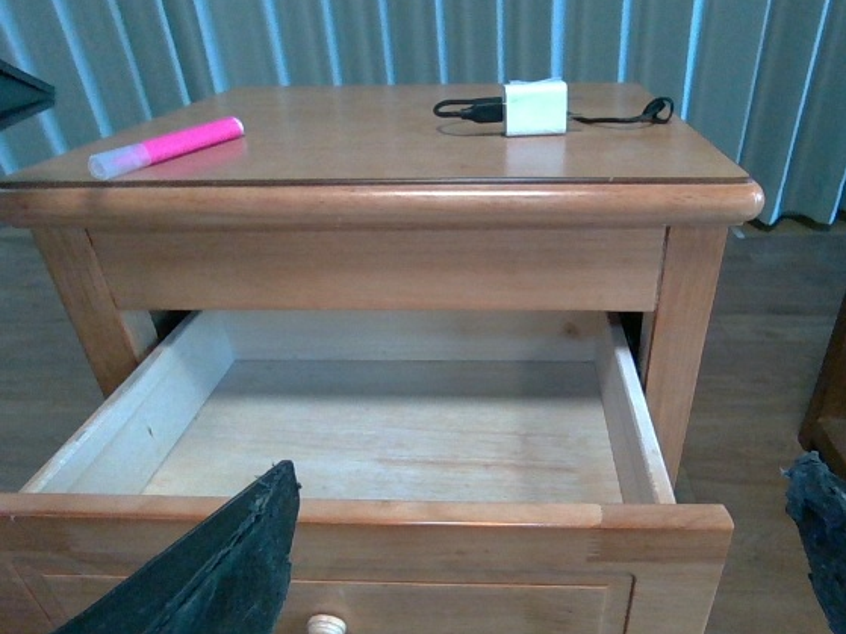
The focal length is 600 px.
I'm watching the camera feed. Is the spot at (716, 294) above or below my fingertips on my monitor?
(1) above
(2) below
1

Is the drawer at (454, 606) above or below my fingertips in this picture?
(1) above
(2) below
2

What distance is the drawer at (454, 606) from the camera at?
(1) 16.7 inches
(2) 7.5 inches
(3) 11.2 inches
3

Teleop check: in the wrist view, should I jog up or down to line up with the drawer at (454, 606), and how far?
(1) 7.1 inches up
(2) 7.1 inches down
2

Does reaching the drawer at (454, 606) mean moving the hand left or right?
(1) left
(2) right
1

